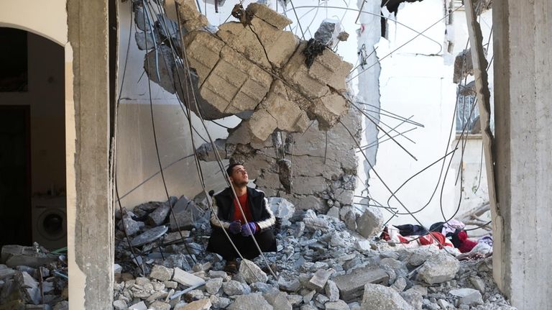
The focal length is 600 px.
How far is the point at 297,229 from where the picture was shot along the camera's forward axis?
7219 mm

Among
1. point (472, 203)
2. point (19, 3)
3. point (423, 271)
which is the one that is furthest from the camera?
point (472, 203)

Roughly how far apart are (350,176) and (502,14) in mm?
3791

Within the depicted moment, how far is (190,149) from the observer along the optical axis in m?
8.56

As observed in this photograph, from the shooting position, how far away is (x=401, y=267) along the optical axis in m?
5.27

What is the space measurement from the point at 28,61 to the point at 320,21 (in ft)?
14.4

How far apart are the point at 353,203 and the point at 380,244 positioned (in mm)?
1015

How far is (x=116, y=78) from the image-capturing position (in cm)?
460

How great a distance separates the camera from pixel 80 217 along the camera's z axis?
431 centimetres

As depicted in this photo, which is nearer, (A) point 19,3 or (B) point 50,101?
(A) point 19,3

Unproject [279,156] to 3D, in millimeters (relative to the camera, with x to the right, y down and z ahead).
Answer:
(44, 19, 8102)

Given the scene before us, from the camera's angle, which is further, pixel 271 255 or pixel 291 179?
pixel 291 179

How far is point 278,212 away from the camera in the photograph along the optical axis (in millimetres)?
7602

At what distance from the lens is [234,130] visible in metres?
7.80

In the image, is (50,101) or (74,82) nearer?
(74,82)

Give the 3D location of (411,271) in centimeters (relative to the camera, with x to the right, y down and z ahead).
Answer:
(119, 102, 527)

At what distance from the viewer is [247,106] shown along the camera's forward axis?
19.4 feet

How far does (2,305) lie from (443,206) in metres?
9.23

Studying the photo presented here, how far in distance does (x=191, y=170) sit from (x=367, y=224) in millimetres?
2649

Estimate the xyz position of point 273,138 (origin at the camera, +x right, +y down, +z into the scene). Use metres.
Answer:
(-0.03, -0.22, 7.95)

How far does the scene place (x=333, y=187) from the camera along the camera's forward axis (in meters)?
8.13

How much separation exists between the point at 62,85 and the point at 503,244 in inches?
272

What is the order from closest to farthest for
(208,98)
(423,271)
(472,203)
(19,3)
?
(19,3) → (423,271) → (208,98) → (472,203)
